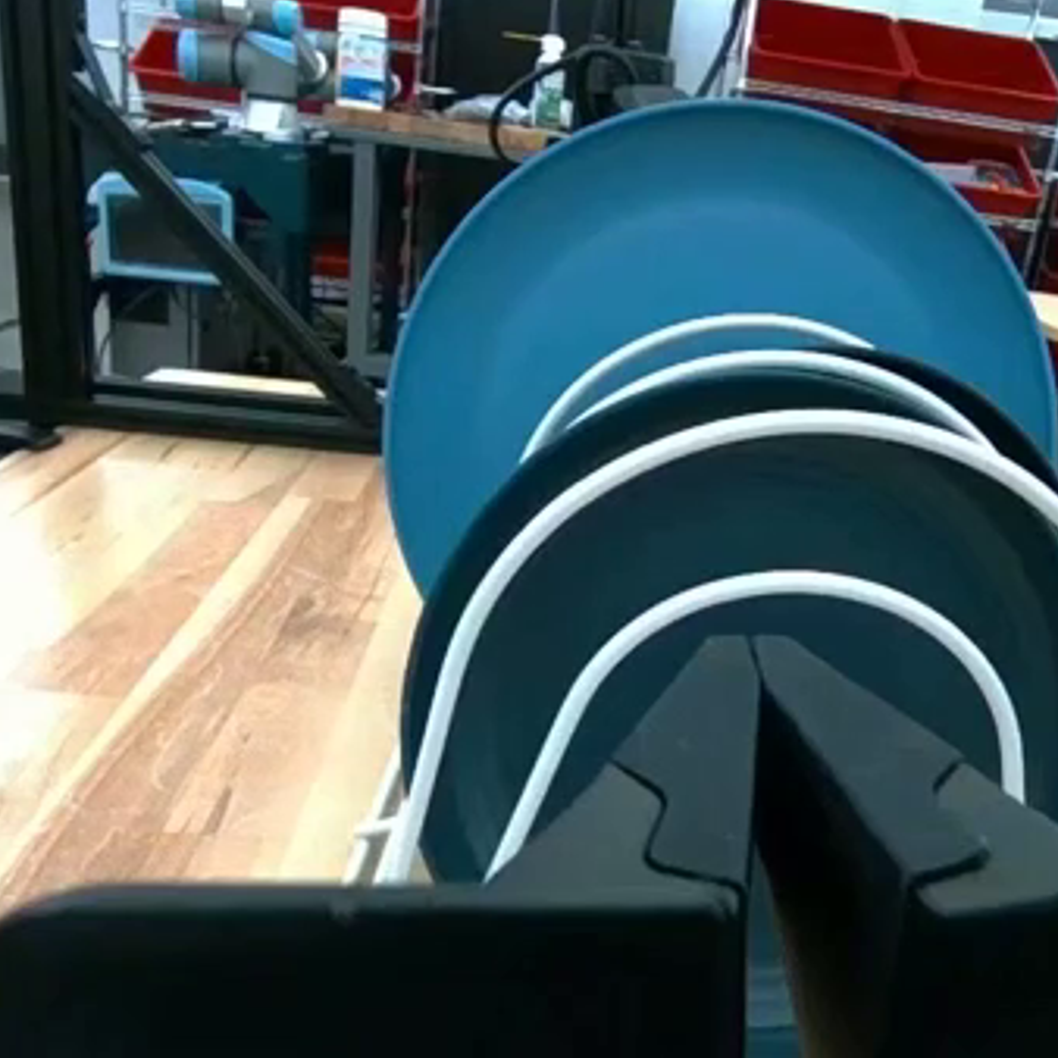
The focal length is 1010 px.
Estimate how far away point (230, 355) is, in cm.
249.7
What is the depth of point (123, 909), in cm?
3.4
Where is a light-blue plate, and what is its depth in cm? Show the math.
Pixel: (721, 208)
Opposite edges: (392, 381), (1001, 250)
Apparent size = sqrt((1001 - 392)^2 + (381 - 250)^2) = 623 px
True size: about 24.5 cm
Distance from the camera = focal length * true size / apparent size = 1010 * 24.5 / 623 = 39.7 cm
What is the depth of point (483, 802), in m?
0.263
